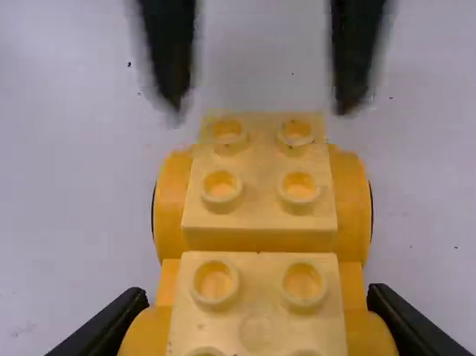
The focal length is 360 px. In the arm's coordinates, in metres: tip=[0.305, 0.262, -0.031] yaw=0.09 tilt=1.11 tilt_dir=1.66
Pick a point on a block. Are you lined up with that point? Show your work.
Block: at (258, 324)
Spot straight below the gripper: (261, 306)
Offset right in the image ~ 0.000 m
Offset up in the image ~ -0.013 m
Image right, in the arm's axes = (cos(yaw), sin(yaw)) = (cos(0.09), sin(0.09)) = (0.996, 0.090)
Image up, in the arm's axes = (-sin(yaw), cos(yaw)) = (-0.090, 0.996)
Move = offset right * image right + offset up * image up = 0.000 * (0.996, 0.090) + (-0.013) * (-0.090, 0.996) = (0.001, -0.013) m
Goal = tip + move = (0.305, 0.262) + (0.001, -0.013) = (0.306, 0.249) m
Distance to move = sqrt(0.001**2 + (-0.013)**2) = 0.013 m
Lined up (within 0.02 m)? 0.013 < 0.02, so yes
